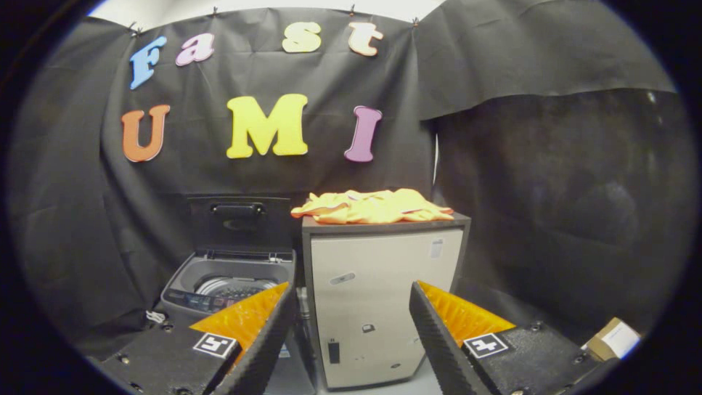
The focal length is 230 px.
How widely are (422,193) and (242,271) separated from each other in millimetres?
867

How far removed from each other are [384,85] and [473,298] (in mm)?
1228

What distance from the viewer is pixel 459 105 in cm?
76.9

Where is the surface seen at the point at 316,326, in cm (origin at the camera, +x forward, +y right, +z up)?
(51.4, -9.0, -38.3)

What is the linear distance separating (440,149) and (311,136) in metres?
0.599

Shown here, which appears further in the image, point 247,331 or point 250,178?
point 250,178

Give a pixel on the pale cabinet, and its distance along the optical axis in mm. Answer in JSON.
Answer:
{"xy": [380, 307], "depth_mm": 523}

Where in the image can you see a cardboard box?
(611, 339)

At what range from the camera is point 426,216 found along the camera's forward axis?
491 mm

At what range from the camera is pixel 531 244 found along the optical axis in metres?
0.596

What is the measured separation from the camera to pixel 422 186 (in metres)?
1.081

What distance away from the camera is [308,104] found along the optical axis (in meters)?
0.966

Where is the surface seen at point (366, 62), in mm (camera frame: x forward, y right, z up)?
(990, 72, 783)

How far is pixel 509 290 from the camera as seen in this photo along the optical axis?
67.0 centimetres

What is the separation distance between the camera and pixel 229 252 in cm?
69.4

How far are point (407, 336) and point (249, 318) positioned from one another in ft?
2.204

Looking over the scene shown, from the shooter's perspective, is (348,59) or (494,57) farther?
(348,59)

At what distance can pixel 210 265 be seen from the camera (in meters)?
0.654

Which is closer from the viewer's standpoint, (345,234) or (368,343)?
(345,234)
